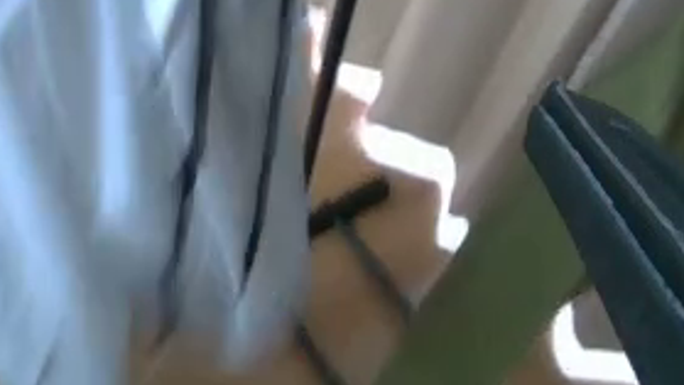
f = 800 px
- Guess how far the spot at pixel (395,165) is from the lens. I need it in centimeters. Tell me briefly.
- It's about 124.0 centimeters away.
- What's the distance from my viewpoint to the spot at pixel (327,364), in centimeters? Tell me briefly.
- Approximately 111.2 centimeters.
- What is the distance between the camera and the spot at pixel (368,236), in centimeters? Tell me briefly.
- The camera is 120.3 centimeters from the spot at pixel (368,236).
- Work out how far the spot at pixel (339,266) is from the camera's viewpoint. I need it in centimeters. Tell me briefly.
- I'd estimate 117.5 centimeters.
